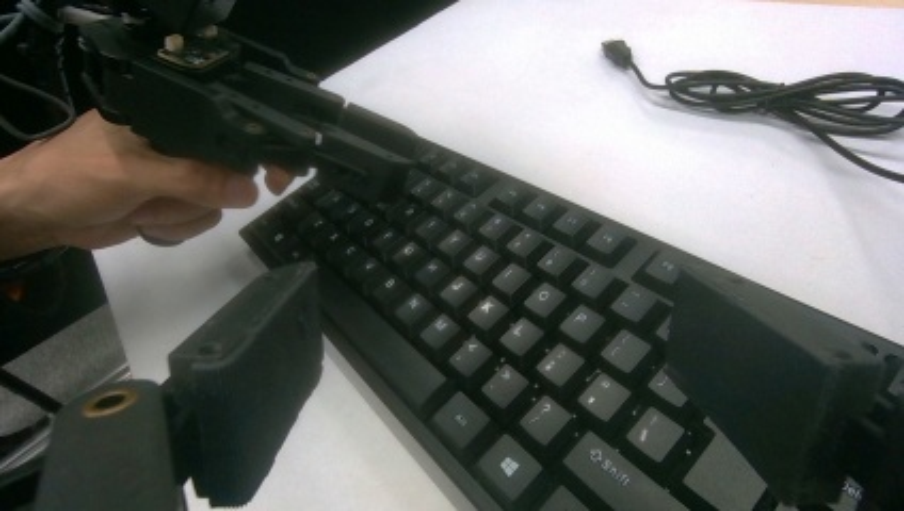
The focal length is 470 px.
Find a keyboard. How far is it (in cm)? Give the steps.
Pixel: (497, 294)
Edge pixels: (425, 446), (662, 242)
Size in pixels = √((662 − 425)² + (446 − 242)²) = 313 px
Real size ≈ 12.7 cm
Depth = focal length × real size / size in pixels = 470 × 12.7 / 313 = 19.1 cm
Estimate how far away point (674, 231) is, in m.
0.225
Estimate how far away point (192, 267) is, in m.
0.303
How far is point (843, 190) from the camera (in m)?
0.216
